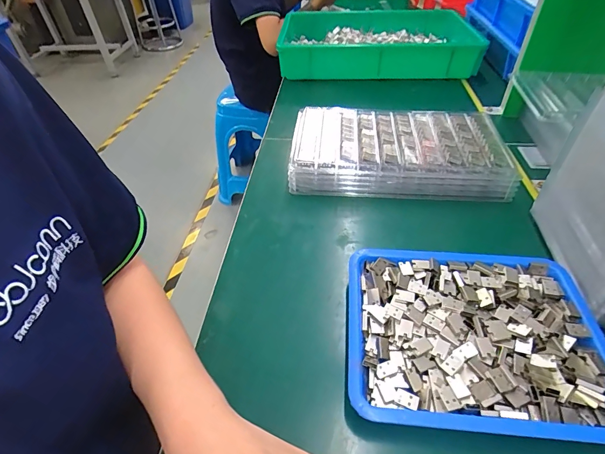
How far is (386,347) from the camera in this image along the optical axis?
1.057ft

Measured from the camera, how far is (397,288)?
359 mm

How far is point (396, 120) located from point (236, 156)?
148.2 centimetres

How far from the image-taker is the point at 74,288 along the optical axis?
23.1 centimetres

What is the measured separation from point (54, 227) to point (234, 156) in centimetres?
178.4

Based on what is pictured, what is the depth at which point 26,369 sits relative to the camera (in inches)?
7.33

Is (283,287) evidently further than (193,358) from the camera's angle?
Yes

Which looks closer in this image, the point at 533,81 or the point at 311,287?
the point at 311,287

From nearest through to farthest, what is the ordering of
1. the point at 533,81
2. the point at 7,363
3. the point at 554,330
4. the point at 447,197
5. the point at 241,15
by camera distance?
the point at 7,363 → the point at 554,330 → the point at 447,197 → the point at 533,81 → the point at 241,15

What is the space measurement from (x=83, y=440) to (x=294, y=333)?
18.7 cm

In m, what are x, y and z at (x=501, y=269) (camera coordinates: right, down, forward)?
(0.199, 0.043, 0.361)

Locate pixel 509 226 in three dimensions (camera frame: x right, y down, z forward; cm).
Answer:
(25.9, 0.0, 45.1)

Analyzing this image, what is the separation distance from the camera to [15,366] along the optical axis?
0.591 ft

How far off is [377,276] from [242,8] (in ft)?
3.223

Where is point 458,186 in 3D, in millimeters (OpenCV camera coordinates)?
(206, -53, 476)

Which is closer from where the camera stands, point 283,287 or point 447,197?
point 283,287

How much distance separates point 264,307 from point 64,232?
0.200 meters

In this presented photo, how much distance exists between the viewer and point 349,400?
0.277 meters

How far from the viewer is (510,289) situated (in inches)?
13.53

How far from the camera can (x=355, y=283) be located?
36.3cm

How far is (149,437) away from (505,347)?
0.971 ft

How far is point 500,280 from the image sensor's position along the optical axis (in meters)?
0.352

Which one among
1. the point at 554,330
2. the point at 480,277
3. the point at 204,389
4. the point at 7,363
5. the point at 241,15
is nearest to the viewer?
the point at 7,363
